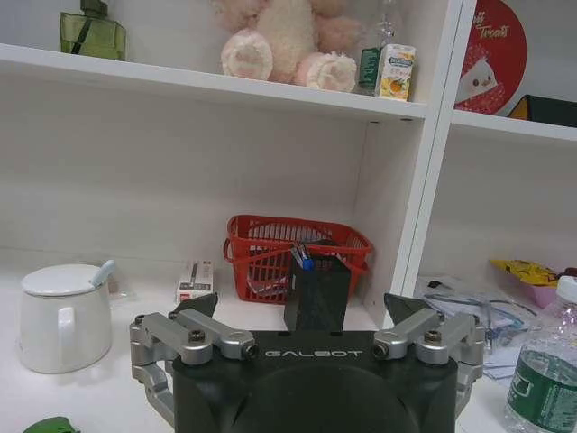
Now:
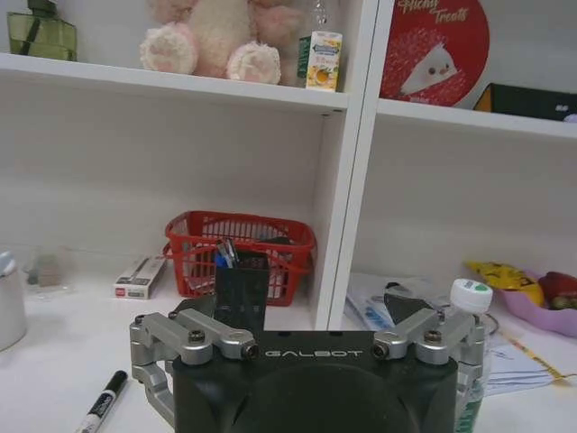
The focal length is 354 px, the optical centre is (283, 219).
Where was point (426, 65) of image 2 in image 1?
[471, 77]
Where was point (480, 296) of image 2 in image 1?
out of view
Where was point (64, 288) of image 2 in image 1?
[123, 295]
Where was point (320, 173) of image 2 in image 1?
[369, 178]
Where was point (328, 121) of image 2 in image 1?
[379, 128]
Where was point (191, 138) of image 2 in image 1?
[238, 142]
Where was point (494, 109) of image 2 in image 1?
[531, 119]
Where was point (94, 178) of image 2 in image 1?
[137, 182]
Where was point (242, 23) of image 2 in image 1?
[308, 33]
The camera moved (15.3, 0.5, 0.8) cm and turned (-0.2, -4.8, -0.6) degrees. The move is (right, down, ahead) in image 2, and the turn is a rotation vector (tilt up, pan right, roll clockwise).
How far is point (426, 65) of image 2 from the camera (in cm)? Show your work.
In image 1: (471, 77)
Lens distortion: small
Without the rotation = (471, 77) rotated by (0.2, 4.8, 0.6) degrees = (513, 71)
Disparity in x = 513 − 426 = 87 px
Pixels from centre = 513 − 283 = 230 px
Depth = (focal length × move right − pixels from centre × move ahead) ÷ disparity = (354 × 15.3 − 230 × 0.8) ÷ 87 = (5416.2 − 184) ÷ 87 = 5232.2 ÷ 87 = 60.1 cm
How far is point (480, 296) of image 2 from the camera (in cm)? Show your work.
In image 1: out of view, so can't triangulate
Depth ≈ 29.8 cm
